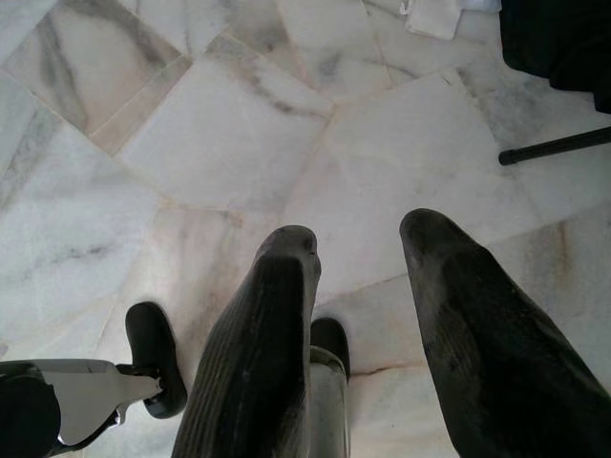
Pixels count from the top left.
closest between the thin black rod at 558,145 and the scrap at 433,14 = thin black rod
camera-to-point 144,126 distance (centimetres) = 68.5
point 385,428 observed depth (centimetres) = 59.9
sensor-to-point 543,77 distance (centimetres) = 63.5
